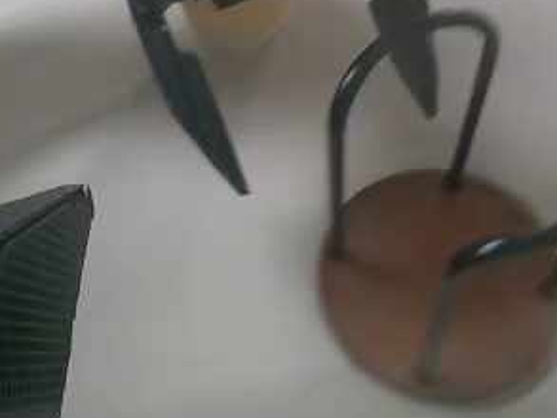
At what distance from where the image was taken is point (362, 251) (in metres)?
0.336

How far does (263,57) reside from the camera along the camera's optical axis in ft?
1.271

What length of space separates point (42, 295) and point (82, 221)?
0.059 ft

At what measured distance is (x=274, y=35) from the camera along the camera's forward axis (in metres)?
0.394

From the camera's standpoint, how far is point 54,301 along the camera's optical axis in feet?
0.294

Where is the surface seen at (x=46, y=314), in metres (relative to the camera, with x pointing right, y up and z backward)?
(-0.026, -0.012, -0.086)

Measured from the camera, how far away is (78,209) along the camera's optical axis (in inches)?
3.89

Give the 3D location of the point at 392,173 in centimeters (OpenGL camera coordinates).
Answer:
(5.3, 1.7, -35.0)

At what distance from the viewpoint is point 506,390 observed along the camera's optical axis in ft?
1.009

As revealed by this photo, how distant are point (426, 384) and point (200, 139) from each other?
0.137 m

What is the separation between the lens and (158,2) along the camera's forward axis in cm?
26.1

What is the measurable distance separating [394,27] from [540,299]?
133mm

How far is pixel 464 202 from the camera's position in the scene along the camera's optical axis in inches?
13.50

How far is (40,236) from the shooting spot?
0.085 m

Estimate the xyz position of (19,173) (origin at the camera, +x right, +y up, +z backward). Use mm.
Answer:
(-129, 18, -373)
